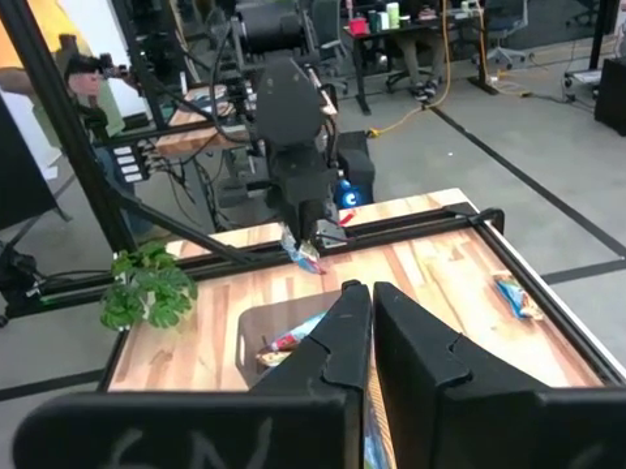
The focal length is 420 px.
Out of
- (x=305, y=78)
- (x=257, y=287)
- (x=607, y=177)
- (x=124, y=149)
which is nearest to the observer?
(x=305, y=78)

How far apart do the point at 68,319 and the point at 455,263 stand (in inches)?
86.80

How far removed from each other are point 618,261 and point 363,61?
3.483 metres

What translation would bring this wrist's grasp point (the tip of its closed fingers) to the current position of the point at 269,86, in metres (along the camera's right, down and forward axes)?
(-0.055, -0.149, 0.269)

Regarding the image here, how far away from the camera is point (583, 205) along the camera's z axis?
2.391 meters

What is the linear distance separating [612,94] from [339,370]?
157.00 inches

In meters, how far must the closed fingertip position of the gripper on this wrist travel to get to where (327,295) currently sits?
0.594

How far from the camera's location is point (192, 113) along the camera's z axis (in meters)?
2.047

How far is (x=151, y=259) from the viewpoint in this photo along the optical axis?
81.3cm

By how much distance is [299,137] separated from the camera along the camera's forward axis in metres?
0.396

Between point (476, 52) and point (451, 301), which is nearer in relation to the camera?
point (451, 301)

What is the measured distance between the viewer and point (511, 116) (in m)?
3.798

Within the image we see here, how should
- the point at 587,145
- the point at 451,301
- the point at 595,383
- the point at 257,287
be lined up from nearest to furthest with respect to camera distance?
the point at 595,383 < the point at 451,301 < the point at 257,287 < the point at 587,145

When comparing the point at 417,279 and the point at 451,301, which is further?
the point at 417,279

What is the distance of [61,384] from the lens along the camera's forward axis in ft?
6.297

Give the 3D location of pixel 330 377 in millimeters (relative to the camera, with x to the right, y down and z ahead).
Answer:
(3, 21, 61)

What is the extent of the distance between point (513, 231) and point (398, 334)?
2463mm

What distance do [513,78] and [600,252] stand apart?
3.285 metres

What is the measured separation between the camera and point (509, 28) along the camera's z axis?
4855 mm

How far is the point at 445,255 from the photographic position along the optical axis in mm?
849

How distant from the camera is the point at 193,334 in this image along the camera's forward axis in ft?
2.569

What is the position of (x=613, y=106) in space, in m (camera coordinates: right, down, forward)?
(2.332, -0.996, 3.121)

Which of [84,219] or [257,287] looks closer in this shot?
[257,287]

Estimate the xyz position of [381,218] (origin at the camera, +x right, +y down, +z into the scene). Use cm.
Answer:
(16.3, -3.9, 99.4)

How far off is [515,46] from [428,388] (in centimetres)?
605.2

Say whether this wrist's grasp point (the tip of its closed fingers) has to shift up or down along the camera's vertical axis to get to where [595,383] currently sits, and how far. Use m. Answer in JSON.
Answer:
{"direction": "down", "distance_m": 0.187}

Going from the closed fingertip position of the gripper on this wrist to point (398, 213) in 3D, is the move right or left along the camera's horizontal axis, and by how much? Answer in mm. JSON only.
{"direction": "right", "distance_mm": 187}
